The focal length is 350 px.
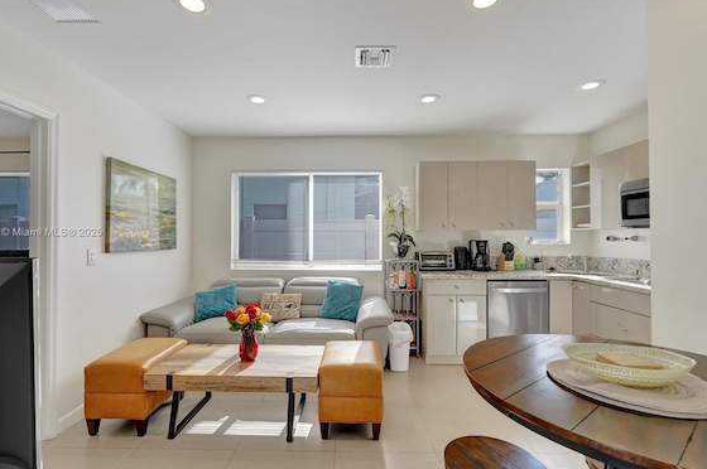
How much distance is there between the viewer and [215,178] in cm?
439

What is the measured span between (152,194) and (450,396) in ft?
11.0

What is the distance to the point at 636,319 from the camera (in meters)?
2.93

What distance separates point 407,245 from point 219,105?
2497 mm

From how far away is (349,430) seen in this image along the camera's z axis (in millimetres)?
2461

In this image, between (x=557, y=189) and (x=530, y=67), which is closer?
(x=530, y=67)

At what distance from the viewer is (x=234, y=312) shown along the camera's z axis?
8.27 ft

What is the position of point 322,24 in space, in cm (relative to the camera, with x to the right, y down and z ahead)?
(-18, -122, 204)

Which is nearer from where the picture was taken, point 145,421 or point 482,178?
point 145,421

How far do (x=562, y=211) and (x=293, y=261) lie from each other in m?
3.43

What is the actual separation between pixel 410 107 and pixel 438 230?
4.66 ft

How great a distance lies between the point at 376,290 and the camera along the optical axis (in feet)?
14.4

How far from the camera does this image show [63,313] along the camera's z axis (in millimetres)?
2380

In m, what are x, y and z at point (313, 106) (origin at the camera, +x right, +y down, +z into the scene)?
(-0.38, -1.21, 3.32)

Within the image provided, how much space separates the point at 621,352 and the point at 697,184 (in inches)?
30.8

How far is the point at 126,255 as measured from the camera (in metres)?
3.06

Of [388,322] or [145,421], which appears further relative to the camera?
[388,322]

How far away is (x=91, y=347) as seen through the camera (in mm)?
2618

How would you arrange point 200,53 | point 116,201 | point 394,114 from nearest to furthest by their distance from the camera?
point 200,53 < point 116,201 < point 394,114

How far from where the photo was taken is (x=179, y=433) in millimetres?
2387

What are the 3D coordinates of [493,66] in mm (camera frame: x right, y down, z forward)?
(1011, -1227, 2587)

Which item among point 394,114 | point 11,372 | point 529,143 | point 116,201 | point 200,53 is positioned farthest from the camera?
point 529,143

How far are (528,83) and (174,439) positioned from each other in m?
3.73
